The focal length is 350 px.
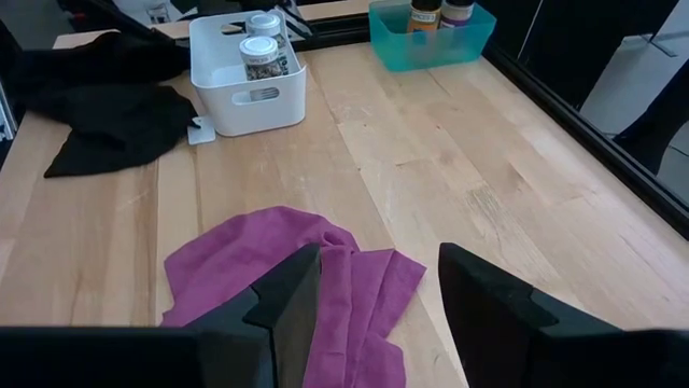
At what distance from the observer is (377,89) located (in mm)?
542

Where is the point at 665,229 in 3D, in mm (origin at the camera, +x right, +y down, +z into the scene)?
(348, 36, 377)

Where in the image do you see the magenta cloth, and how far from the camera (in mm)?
(245, 250), 324 mm

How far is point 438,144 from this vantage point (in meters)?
0.462

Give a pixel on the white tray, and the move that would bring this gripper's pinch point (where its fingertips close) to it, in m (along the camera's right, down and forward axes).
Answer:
(258, 102), offset (-0.123, -0.136, 0.329)

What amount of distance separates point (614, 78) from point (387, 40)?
2.280 m

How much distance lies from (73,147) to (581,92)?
7.116 ft

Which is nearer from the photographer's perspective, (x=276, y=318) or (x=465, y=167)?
(x=276, y=318)

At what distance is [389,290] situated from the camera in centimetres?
31.1

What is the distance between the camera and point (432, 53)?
1.842 ft

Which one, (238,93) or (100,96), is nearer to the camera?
(238,93)

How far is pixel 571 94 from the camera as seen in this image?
1.816 m

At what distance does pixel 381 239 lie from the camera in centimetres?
36.6

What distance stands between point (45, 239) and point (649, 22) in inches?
129.32

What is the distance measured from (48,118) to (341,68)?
43.9 cm

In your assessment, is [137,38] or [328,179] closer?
[328,179]

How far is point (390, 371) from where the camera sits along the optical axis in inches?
10.44

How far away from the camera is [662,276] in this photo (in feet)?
1.118

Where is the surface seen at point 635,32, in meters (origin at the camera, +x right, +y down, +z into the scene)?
(1.975, -1.120, 2.366)
